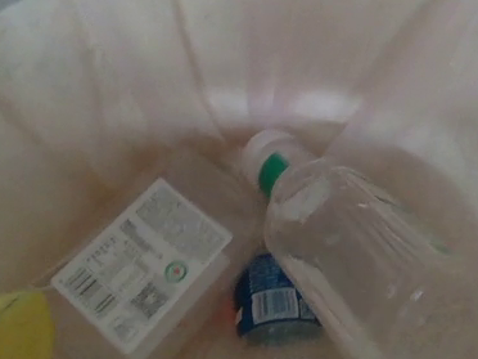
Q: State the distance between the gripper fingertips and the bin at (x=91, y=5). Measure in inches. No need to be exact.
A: 7 inches
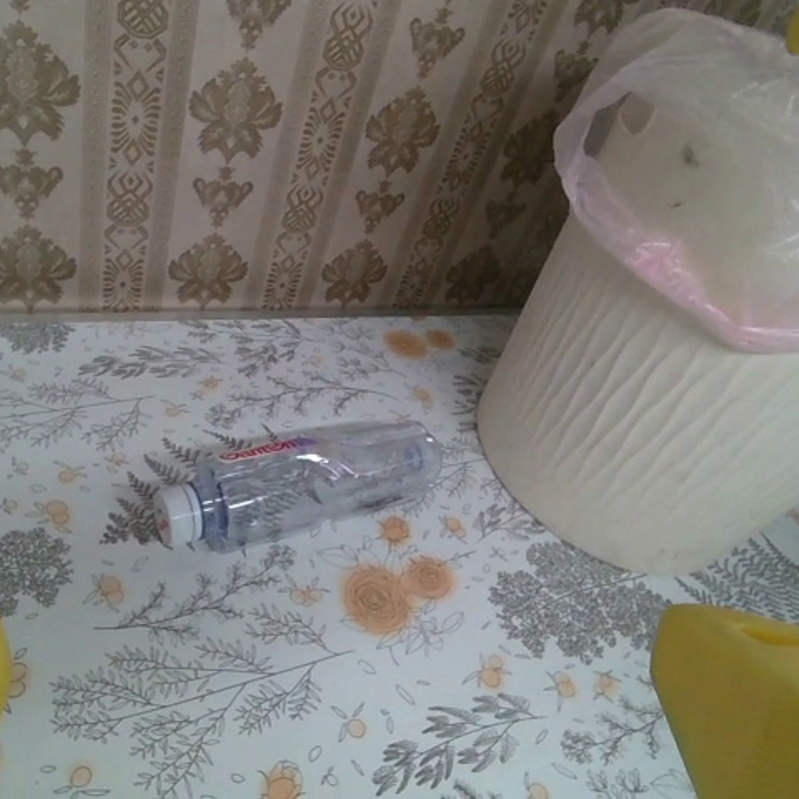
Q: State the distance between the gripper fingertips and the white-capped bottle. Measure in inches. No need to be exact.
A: 11 inches
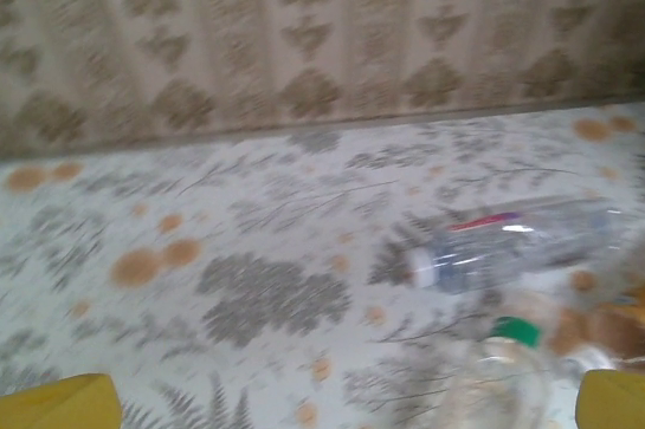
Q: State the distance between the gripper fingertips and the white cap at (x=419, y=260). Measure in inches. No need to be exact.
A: 11 inches
